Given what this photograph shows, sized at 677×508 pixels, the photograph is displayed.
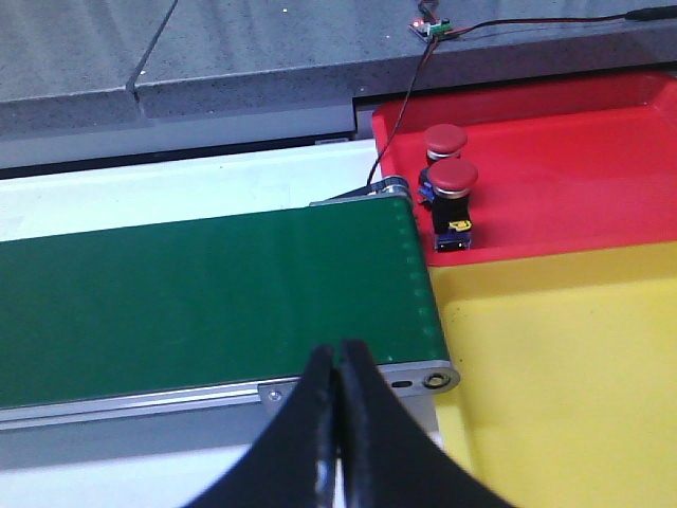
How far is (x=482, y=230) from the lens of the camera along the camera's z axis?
1.516 ft

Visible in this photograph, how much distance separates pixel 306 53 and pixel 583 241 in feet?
1.078

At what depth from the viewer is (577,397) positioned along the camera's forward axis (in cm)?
33.9

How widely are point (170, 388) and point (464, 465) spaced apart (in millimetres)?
171

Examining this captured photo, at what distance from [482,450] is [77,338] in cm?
26.2

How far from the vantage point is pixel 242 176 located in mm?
564

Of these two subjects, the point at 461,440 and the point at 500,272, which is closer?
the point at 461,440

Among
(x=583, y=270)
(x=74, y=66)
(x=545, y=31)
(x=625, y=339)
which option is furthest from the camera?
(x=74, y=66)

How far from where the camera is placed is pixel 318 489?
6.4 centimetres

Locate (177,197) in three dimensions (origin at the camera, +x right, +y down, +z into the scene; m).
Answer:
(-0.166, -0.047, 0.548)

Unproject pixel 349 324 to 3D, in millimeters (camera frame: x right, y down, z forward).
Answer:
(9, 50, 318)

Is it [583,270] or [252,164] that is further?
[252,164]

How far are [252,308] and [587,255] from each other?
0.249 meters

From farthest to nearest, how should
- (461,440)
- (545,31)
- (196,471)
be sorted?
(545,31) → (196,471) → (461,440)

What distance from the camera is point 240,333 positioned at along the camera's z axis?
32.2cm

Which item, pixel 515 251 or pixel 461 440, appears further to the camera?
pixel 515 251

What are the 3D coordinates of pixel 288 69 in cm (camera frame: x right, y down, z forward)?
(-4.7, -17.2, 52.2)

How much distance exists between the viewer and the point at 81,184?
1.911 ft

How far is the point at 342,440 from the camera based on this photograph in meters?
0.093

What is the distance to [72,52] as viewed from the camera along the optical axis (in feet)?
1.992

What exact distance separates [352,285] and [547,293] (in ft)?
0.534

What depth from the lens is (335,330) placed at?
0.316m

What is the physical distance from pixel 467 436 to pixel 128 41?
22.15 inches
